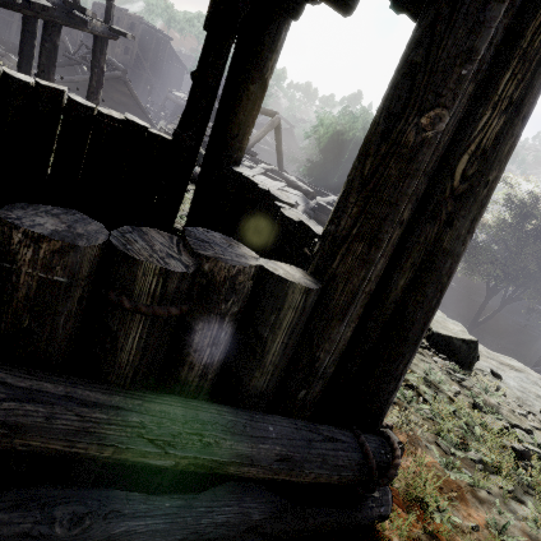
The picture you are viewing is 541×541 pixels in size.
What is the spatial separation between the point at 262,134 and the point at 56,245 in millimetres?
23080

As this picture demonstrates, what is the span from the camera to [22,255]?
3.24ft

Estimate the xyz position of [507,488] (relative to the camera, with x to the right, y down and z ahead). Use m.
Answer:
(1.65, 1.53, 2.97)

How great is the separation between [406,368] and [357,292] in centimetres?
55

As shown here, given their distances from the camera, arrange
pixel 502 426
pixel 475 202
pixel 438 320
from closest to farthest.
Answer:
pixel 475 202
pixel 502 426
pixel 438 320

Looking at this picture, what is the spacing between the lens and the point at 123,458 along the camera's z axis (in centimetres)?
120

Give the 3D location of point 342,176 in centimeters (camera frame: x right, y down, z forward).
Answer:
(618, -814, 3637)

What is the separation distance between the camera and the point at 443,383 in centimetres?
422

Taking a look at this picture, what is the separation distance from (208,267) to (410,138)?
0.85 m

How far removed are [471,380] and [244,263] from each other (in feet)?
14.9

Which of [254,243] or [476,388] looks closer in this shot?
[254,243]

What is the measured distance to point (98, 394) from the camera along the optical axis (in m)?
1.16

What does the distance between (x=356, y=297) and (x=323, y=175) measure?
35.4 m

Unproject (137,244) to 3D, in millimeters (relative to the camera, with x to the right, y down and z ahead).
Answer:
(-402, -78, 1199)

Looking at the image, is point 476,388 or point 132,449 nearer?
point 132,449

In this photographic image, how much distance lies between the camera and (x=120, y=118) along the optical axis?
4.05 metres

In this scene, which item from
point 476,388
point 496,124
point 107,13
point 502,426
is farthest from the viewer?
point 107,13

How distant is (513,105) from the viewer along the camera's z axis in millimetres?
1664

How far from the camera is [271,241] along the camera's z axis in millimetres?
3040

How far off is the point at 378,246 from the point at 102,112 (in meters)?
3.42

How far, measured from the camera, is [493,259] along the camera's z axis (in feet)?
89.9

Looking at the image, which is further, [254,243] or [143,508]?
[254,243]

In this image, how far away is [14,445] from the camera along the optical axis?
3.40ft
